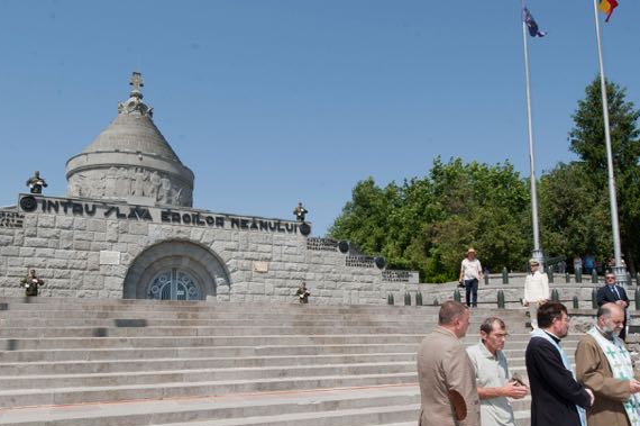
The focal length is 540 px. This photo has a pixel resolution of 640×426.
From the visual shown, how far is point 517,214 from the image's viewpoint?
49.1m

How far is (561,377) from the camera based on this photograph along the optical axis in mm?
4320

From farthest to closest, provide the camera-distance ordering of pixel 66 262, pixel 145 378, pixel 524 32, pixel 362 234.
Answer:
pixel 362 234
pixel 524 32
pixel 66 262
pixel 145 378

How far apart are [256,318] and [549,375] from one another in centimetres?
867

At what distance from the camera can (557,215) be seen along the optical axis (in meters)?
38.1

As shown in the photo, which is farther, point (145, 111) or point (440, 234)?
point (440, 234)

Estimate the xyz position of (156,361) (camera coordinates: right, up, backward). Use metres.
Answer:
(-2.73, -2.49, -8.68)

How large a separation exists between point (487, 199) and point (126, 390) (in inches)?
1752

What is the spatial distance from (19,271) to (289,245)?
29.9 ft

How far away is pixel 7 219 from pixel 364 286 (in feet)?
41.7

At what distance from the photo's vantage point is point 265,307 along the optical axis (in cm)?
1349

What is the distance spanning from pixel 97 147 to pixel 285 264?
10382 mm

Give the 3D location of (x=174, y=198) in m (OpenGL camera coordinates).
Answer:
(-6.51, 0.59, -23.85)

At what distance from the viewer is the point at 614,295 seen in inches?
426

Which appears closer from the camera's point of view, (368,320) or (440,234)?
(368,320)

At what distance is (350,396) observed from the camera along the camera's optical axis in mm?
8008

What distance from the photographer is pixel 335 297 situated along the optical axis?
810 inches

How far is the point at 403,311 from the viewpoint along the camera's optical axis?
1433cm

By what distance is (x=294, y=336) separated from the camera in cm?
1124

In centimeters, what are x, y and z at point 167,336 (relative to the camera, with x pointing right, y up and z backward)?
(-297, -242, -1016)

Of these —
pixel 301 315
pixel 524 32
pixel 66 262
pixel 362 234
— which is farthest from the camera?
pixel 362 234

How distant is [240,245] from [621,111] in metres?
32.6

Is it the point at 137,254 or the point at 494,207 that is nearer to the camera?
the point at 137,254
